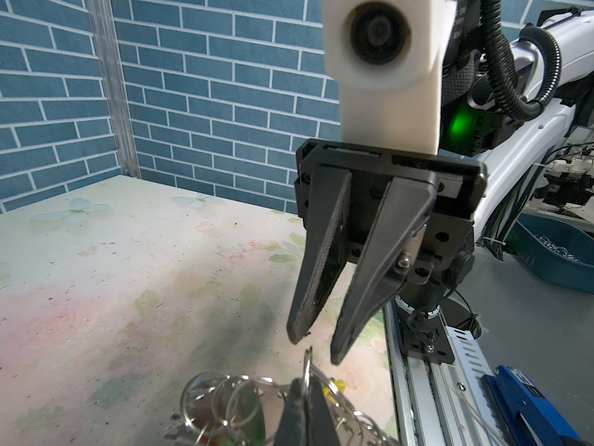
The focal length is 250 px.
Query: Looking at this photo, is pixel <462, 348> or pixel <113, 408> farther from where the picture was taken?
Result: Pixel <462, 348> is deeper.
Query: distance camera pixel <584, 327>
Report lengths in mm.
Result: Pixel <584, 327> sits about 415 millimetres away.
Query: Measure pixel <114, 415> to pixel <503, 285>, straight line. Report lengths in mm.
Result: They're about 657 millimetres apart.
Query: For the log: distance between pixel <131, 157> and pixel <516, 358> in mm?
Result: The distance is about 961 millimetres.
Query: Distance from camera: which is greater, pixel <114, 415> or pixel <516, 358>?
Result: My answer is pixel <516, 358>.
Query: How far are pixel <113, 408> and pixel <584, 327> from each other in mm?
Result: My estimate is 709 millimetres.
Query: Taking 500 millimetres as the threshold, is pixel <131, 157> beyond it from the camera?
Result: Yes
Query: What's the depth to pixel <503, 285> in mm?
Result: It's roughly 496 millimetres from the lens.
